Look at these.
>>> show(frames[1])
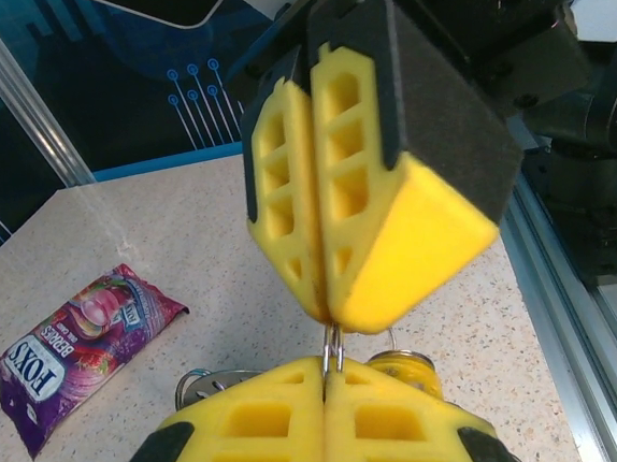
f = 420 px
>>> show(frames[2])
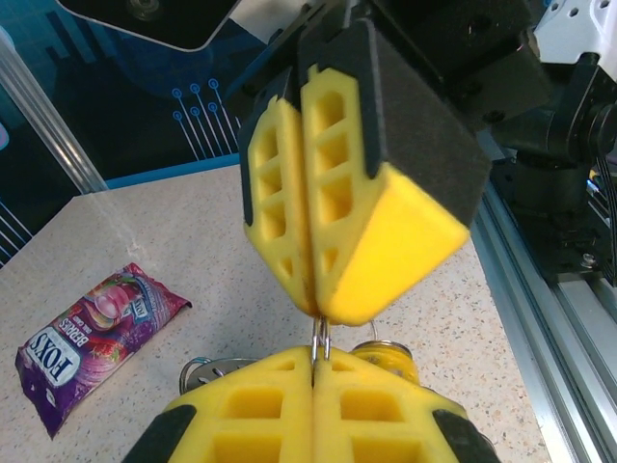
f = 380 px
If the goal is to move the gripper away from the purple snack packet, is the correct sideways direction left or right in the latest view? right
